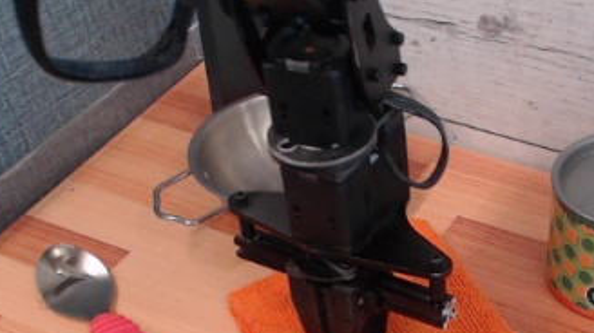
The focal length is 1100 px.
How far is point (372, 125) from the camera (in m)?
0.404
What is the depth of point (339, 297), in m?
0.433
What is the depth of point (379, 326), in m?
0.467
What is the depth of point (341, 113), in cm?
38.0
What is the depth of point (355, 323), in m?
0.438
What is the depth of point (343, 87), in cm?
37.6
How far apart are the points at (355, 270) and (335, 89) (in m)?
0.082
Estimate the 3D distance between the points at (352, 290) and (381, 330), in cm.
4.5
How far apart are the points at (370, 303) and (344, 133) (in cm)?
7.5
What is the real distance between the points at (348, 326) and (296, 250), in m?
0.037
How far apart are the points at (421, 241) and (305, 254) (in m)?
0.050
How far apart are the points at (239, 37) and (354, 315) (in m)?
0.118
